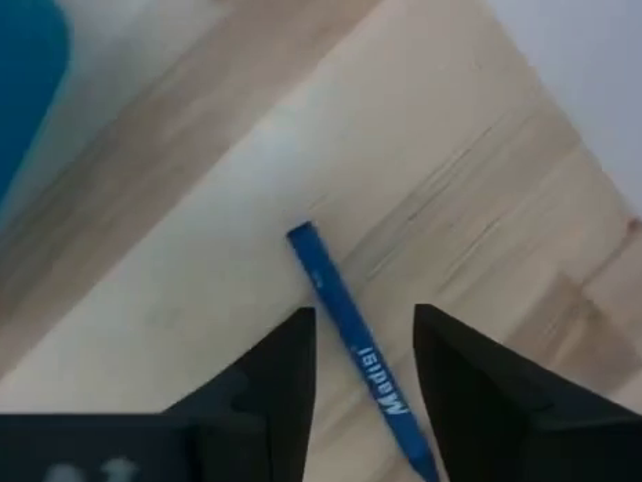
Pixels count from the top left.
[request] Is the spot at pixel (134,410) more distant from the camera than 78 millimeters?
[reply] Yes
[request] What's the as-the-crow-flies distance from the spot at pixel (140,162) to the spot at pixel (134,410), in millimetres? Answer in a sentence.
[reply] As the crow flies, the spot at pixel (140,162) to the spot at pixel (134,410) is 72 millimeters.
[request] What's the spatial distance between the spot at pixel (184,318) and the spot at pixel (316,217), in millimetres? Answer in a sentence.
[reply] Taking depth into account, the spot at pixel (184,318) and the spot at pixel (316,217) are 48 millimeters apart.
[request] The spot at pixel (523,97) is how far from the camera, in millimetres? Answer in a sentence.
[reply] From the viewpoint of this photo, the spot at pixel (523,97) is 125 millimeters away.
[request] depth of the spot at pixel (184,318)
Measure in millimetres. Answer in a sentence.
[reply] The estimated depth of the spot at pixel (184,318) from the camera is 128 millimeters.
